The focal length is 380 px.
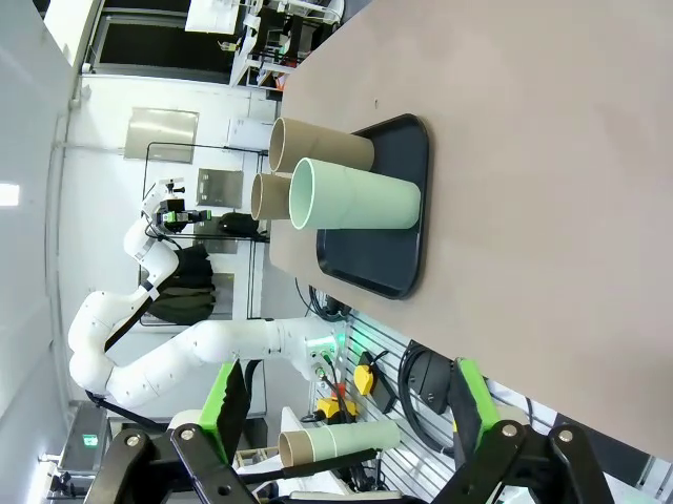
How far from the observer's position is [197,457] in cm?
8.8

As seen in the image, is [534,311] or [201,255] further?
[201,255]

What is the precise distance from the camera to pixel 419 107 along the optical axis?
0.500 meters

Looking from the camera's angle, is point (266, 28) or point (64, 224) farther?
point (64, 224)

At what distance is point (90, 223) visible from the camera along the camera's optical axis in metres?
3.633

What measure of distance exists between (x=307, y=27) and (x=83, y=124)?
269.2cm

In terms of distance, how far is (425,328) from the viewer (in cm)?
48.3

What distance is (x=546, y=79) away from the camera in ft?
1.009

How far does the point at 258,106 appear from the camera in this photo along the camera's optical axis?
417.9 centimetres

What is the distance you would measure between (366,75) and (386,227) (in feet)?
1.088

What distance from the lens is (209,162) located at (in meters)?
4.071

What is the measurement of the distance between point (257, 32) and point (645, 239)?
308.7 cm

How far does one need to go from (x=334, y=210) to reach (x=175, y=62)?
440.1 centimetres

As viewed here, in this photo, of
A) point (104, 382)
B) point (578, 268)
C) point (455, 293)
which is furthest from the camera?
point (104, 382)

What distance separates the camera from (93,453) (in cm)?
359.7

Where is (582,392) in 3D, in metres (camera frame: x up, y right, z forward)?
(-0.112, 0.213, 0.272)

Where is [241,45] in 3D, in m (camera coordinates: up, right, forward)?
(1.994, -0.886, 2.987)

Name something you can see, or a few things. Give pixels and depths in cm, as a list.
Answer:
- black tray (368, 263): 61.9 cm
- green cup (358, 197): 44.2 cm
